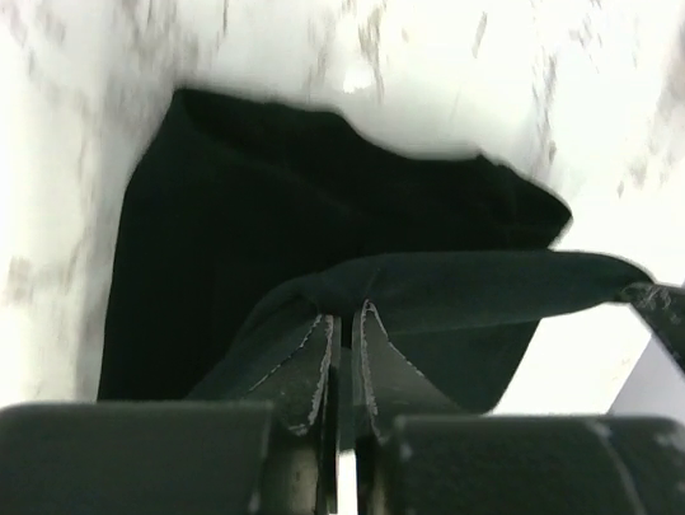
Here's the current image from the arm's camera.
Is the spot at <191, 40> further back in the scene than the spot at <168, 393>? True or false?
False

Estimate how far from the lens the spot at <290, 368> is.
The camera is separated from the spot at <290, 368> by 9.3 cm.

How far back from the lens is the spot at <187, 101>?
The spot at <187, 101> sits 21.3 cm from the camera.

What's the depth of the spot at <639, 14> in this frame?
The spot at <639, 14> appears at a camera distance of 34.6 cm.

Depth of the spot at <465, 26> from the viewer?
From the lens, the spot at <465, 26> is about 27.2 cm away.

